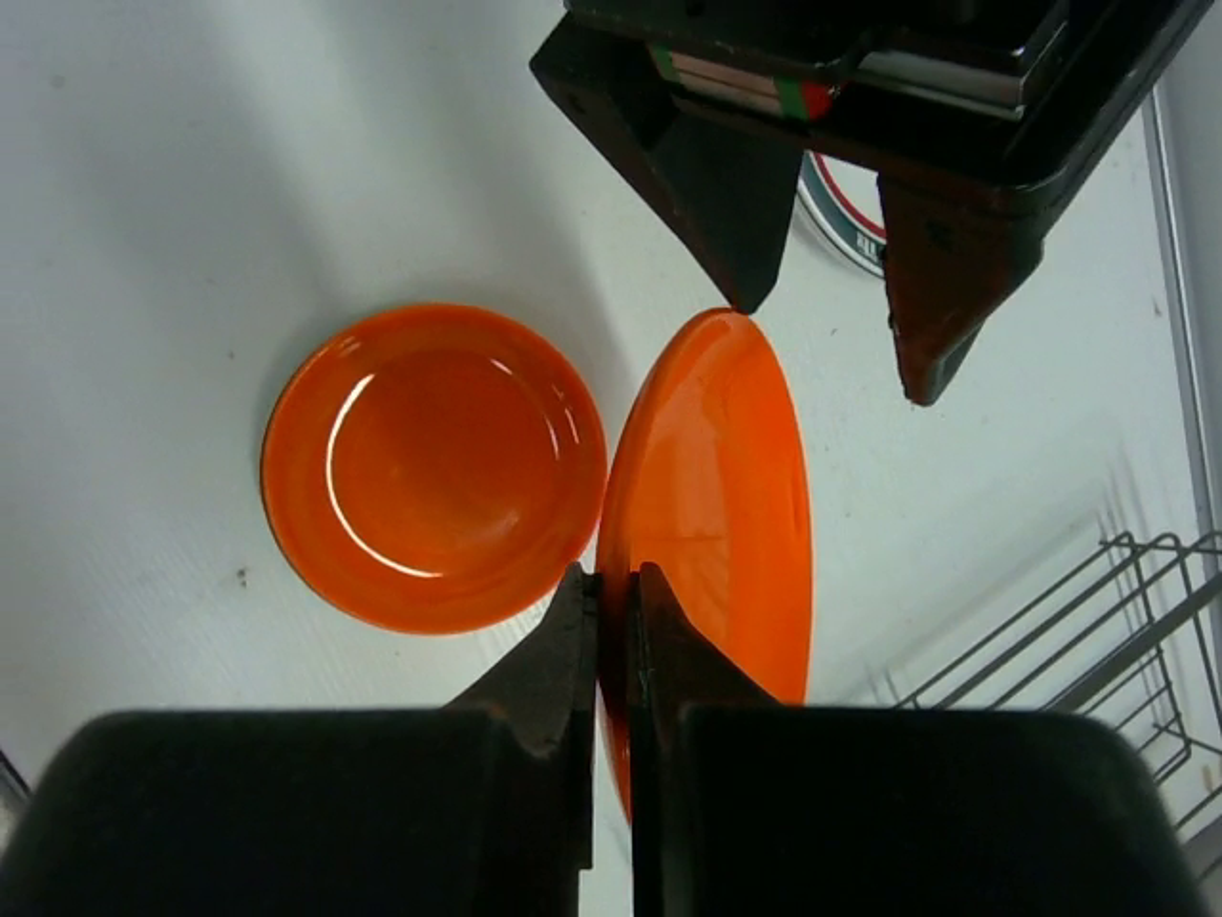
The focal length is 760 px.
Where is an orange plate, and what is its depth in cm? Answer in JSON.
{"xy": [434, 449], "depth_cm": 33.9}
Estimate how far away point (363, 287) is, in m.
0.32
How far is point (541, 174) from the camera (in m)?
0.34
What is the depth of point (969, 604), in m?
0.47
